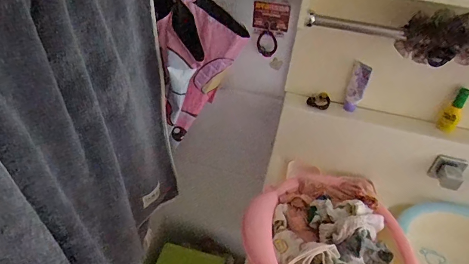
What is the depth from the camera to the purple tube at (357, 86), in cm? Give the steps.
Edge pixels: (364, 63), (349, 111)
True size across the view: about 10.7 cm
Apparent size = sqrt((364 - 349)^2 + (111 - 63)^2) = 50 px
Focal length: about 340 px
Distance = focal length * true size / apparent size = 340 * 10.7 / 50 = 72.8 cm
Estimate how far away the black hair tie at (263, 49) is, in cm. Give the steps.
Edge pixels: (267, 30), (267, 57)
True size across the view: about 5.9 cm
Apparent size = 57 - 30 = 27 px
Distance = focal length * true size / apparent size = 340 * 5.9 / 27 = 74.3 cm
